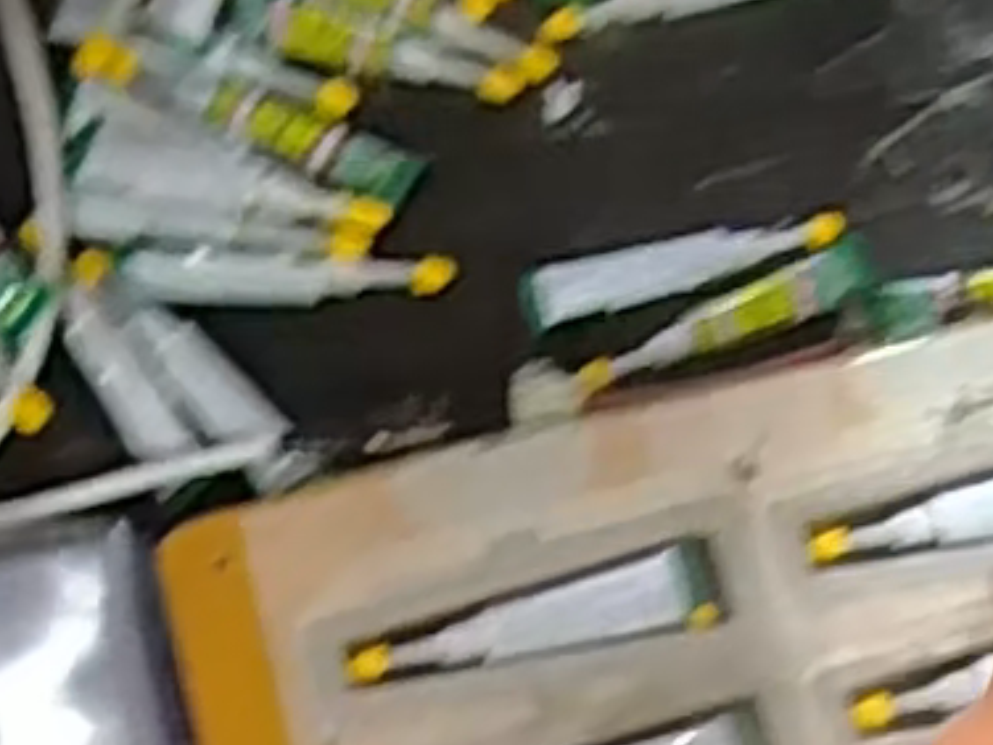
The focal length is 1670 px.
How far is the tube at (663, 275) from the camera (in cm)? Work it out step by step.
Edge pixels: (524, 305), (843, 221)
True span ≈ 8.7 cm
Apparent span = √((843 − 524)² + (305 − 221)²) = 330 px
Distance from the camera = focal length × true span ÷ apparent span = 1670 × 8.7 ÷ 330 = 44.0 cm
